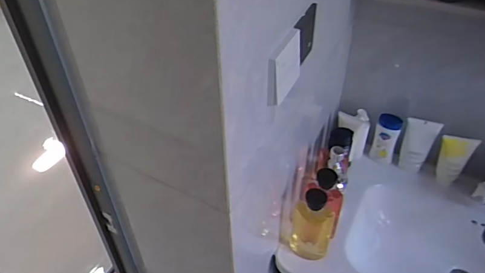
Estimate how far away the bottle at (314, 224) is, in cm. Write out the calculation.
Opposite edges: (317, 187), (306, 259)
Real span ~ 16.6 cm
Apparent span = sqrt((317 - 306)**2 + (259 - 187)**2) = 73 px
Focal length ~ 410 px
Depth = focal length * real span / apparent span = 410 * 16.6 / 73 = 93.2 cm
